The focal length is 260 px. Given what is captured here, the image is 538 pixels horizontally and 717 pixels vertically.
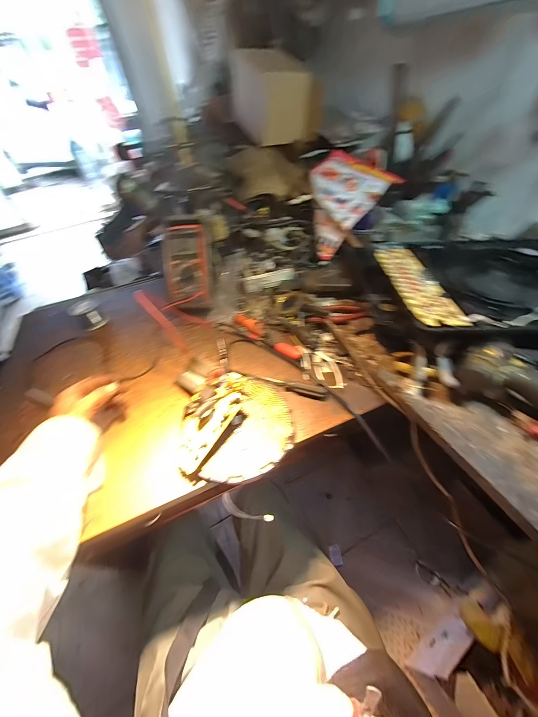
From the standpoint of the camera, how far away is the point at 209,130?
2.869ft

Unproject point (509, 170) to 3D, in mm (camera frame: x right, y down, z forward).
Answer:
(624, -489, 675)

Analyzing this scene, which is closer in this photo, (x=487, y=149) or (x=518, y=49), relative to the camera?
(x=518, y=49)

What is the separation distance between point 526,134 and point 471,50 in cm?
24.5

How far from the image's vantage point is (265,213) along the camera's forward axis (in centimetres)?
71.7

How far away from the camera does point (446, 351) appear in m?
0.413

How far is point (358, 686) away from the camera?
12.74 inches

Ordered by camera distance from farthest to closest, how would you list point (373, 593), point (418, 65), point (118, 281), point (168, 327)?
1. point (118, 281)
2. point (373, 593)
3. point (418, 65)
4. point (168, 327)

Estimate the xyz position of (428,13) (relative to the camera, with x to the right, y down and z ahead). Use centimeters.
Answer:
(40.0, -86.7, 65.2)

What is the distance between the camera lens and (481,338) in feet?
1.339

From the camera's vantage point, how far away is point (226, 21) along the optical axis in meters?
1.181

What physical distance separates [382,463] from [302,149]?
1153 millimetres

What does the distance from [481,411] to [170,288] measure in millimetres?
662

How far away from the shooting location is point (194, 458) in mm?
380

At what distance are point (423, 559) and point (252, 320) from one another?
1049mm

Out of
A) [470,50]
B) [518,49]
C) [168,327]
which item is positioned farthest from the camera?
[470,50]

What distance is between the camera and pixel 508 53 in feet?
1.889

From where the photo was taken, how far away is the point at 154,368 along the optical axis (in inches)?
21.20

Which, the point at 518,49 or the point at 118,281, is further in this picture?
the point at 118,281

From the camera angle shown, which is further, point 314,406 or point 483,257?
point 483,257

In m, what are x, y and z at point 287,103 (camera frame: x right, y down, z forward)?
(0.052, -0.704, 0.718)

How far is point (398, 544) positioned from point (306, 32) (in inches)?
76.73

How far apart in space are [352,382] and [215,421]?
0.259 m
